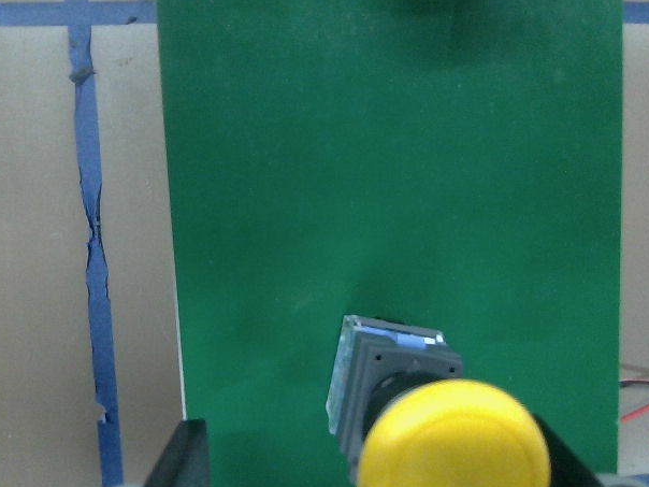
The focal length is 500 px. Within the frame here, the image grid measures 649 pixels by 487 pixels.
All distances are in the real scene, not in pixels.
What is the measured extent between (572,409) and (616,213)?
68mm

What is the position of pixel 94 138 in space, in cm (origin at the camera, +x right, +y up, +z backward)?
(-10.1, 4.6, -21.8)

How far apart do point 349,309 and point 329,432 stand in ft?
0.137

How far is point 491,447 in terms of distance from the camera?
4.08 inches

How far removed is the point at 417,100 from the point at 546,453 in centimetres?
10.6

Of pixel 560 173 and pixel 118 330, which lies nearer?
pixel 560 173

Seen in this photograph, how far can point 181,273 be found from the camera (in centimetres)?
15.8

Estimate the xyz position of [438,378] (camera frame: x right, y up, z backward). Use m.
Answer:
(0.032, -0.038, -0.138)

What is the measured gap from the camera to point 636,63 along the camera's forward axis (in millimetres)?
236

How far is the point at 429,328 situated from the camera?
0.165 m

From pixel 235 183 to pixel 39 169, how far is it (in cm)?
11.5

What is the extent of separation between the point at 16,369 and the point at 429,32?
222 mm

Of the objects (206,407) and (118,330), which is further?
(118,330)

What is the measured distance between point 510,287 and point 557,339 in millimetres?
24

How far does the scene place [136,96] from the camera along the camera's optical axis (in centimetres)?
21.8

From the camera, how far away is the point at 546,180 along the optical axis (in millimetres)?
164

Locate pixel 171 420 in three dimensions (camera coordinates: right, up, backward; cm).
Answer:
(-7.1, -8.3, -23.1)

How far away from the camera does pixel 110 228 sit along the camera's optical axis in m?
0.222

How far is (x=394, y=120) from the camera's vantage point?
0.523 ft

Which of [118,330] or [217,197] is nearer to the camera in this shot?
[217,197]

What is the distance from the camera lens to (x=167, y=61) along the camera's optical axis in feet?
0.504
